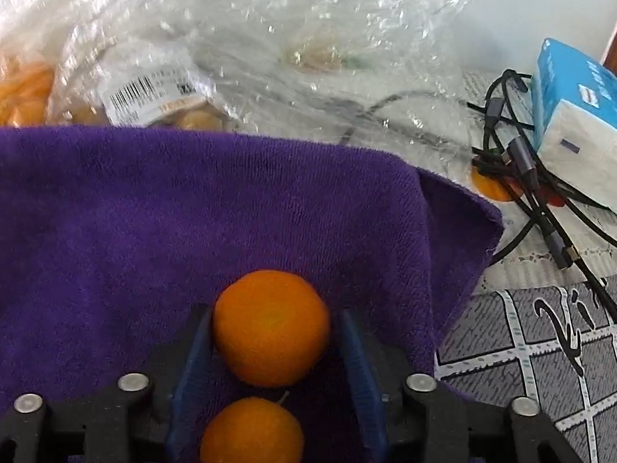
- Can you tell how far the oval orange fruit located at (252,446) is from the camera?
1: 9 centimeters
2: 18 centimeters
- 1: 9 centimeters
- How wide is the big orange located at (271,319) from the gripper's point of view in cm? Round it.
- 4 centimeters
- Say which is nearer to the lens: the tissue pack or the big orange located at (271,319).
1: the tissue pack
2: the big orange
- 2: the big orange
